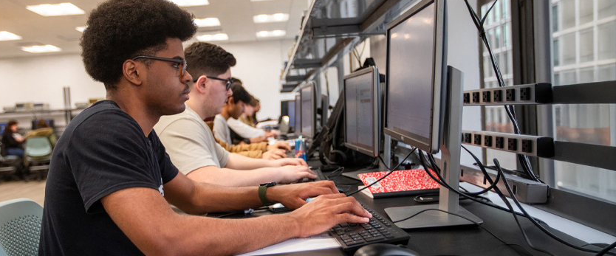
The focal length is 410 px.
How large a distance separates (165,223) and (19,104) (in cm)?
1109

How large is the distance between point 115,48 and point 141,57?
0.06 metres

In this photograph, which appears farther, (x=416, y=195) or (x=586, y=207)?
(x=416, y=195)

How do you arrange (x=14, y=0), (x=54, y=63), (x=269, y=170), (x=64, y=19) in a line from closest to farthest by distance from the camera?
(x=269, y=170) < (x=14, y=0) < (x=64, y=19) < (x=54, y=63)

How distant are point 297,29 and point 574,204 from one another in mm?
8163

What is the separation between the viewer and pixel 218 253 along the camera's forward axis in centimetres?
77

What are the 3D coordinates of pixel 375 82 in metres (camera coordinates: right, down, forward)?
(0.23, -0.15, 1.41)

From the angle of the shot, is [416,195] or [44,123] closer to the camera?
[416,195]

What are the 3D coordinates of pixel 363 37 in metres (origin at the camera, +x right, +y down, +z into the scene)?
(0.32, -0.53, 2.40)

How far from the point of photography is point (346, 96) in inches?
75.1

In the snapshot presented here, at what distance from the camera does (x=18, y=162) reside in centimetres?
754

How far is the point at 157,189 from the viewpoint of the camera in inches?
33.2

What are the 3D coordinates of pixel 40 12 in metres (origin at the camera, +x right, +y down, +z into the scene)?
(-3.95, -1.71, 5.88)

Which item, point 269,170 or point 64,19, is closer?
point 269,170

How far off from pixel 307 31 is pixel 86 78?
9.47m

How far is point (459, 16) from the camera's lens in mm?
2195

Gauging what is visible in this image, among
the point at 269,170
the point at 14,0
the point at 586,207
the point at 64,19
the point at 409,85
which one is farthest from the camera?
the point at 64,19

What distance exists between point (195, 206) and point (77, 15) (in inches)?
246

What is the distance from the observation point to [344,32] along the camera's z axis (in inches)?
89.7

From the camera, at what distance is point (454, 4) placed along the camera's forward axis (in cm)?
202

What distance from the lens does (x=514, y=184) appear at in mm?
1102

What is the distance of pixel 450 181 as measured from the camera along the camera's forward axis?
3.05 feet

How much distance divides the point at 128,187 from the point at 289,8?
21.0ft
